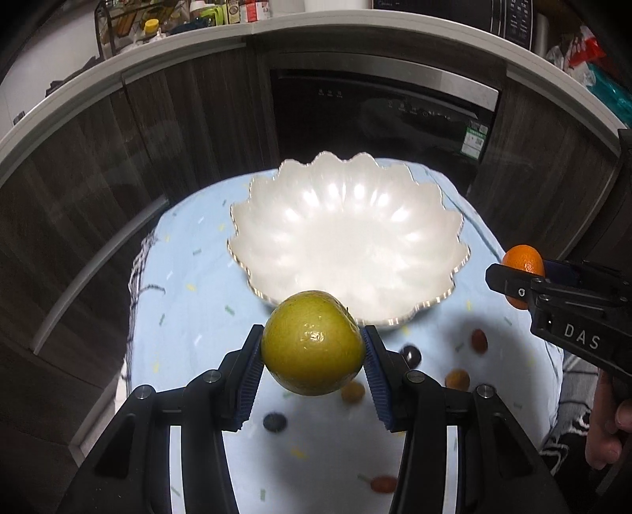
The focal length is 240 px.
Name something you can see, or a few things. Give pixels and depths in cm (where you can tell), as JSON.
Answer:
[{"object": "orange", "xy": [523, 261]}, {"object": "light blue cloth", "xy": [190, 300], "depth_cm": 27.7}, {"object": "white scalloped bowl", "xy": [348, 233], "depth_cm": 32.9}, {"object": "green apple", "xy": [312, 342], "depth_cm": 8.7}, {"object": "dishwasher", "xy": [379, 114], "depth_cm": 47.1}]

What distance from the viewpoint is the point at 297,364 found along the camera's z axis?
8.6 centimetres

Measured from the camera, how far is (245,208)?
0.957 ft

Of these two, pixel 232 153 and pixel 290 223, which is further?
pixel 232 153

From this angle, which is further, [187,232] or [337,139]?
[337,139]

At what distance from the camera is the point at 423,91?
14.47 inches

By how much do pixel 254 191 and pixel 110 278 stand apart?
0.481 m

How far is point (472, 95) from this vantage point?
304 mm

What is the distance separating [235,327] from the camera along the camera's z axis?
25.7 centimetres

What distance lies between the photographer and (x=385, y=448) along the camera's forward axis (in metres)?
0.173

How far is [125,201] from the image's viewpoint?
16.80 inches

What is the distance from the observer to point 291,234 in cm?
33.0

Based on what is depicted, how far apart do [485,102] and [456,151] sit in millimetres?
141

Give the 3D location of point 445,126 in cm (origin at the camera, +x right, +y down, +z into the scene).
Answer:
(28.5, -30.5, 39.6)

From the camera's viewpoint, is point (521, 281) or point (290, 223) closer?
point (521, 281)

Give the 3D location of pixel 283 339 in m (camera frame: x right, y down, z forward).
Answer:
(-0.012, 0.027, 0.091)

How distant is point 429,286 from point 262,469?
25.2cm

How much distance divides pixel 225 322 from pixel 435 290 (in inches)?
9.03
